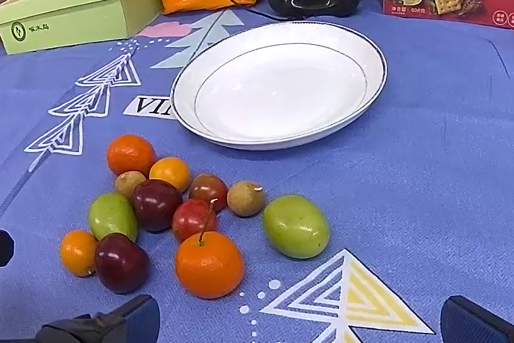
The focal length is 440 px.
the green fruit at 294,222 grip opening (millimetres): 36
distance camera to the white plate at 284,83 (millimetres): 422
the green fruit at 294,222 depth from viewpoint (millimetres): 259
